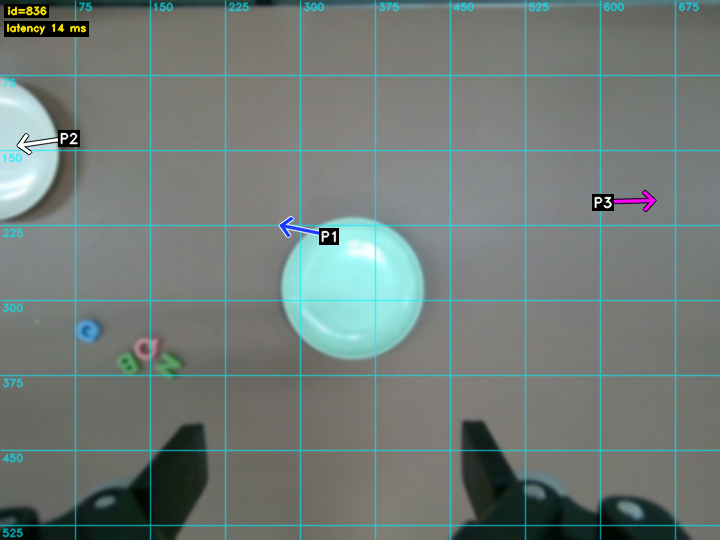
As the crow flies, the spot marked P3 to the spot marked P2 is 0.916 m.
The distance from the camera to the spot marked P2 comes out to 0.614 m.
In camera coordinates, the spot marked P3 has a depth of 0.630 m.
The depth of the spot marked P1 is 0.631 m.
